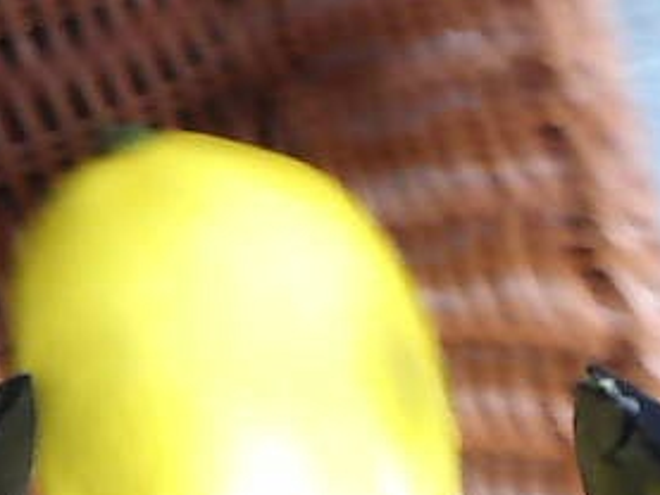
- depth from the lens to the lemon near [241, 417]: 0.13 meters.
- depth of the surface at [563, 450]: 0.18 meters.
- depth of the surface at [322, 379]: 0.13 meters.
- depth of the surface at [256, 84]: 0.19 meters.
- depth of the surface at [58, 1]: 0.17 meters.
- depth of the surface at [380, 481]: 0.14 meters.
